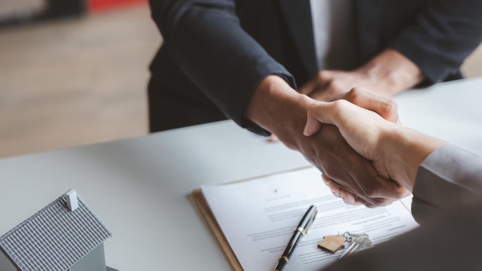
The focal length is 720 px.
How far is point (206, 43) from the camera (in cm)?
104.7
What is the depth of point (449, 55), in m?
1.179
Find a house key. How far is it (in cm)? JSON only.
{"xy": [355, 242], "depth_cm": 85.3}
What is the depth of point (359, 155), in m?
0.908
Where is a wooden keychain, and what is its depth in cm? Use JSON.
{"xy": [332, 243], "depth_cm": 84.9}
